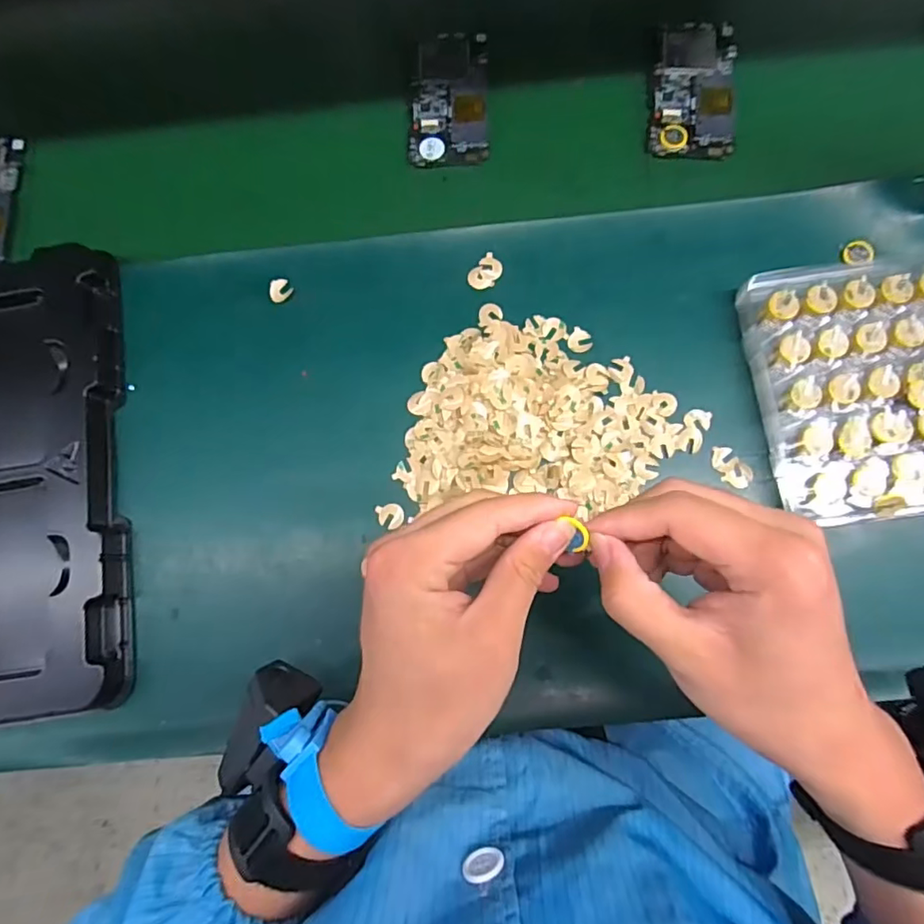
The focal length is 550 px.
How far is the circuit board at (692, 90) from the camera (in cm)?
44.1
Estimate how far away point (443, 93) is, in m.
0.447
